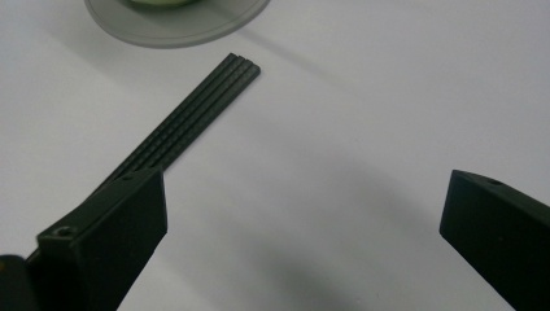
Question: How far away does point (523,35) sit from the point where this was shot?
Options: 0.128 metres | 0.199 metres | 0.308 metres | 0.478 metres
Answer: 0.199 metres

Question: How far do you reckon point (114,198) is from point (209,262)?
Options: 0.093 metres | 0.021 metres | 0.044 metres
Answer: 0.093 metres

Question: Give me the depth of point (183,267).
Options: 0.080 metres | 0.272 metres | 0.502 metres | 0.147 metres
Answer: 0.147 metres

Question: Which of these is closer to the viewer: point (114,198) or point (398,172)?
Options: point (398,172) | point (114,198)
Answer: point (114,198)

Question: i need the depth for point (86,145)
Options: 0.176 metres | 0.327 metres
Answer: 0.176 metres

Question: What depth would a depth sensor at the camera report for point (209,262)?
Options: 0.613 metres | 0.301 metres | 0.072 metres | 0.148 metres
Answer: 0.148 metres

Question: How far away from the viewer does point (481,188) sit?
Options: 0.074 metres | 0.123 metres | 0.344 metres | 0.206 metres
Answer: 0.074 metres

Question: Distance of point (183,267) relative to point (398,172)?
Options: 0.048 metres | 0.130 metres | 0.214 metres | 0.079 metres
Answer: 0.130 metres

